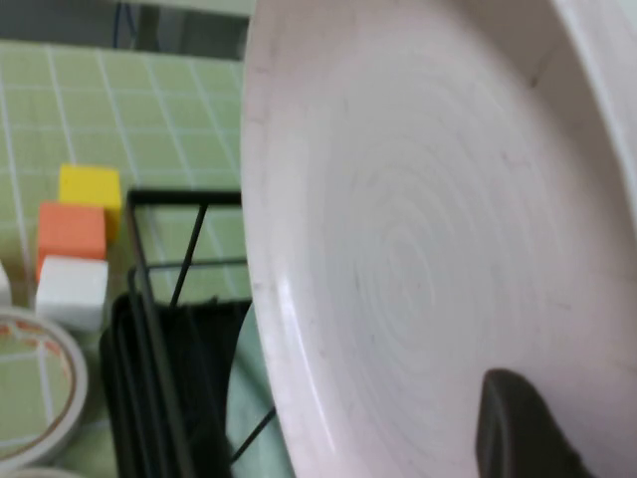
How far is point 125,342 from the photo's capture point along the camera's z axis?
0.307 metres

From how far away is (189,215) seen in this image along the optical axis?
42.2 centimetres

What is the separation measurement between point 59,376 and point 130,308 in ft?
0.155

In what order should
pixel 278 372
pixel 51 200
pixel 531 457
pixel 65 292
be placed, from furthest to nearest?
pixel 51 200 → pixel 65 292 → pixel 278 372 → pixel 531 457

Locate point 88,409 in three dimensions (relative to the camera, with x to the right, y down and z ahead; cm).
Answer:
(-11.3, 7.8, 30.1)

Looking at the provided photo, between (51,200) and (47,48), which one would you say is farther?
(47,48)

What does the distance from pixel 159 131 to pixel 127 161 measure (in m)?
0.040

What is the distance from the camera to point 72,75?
443 mm

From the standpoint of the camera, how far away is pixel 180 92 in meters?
0.467

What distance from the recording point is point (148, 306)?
247 millimetres

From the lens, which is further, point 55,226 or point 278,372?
point 55,226

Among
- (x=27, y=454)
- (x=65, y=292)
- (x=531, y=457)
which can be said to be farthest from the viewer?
(x=65, y=292)

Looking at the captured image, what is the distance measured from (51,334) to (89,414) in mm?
46

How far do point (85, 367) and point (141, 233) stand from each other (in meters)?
0.128

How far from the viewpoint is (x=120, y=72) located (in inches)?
18.14

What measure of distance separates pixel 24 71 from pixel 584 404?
44.1 centimetres

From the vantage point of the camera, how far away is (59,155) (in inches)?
15.42

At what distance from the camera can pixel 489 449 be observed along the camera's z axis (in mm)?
107

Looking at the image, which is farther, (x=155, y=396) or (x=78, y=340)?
(x=78, y=340)

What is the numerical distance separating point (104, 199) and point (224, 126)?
122 millimetres

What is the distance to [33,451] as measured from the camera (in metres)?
0.264

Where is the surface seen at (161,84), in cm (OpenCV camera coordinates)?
(-11.9, -12.9, 46.7)

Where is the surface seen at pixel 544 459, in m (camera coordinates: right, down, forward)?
(0.032, 0.029, 0.085)
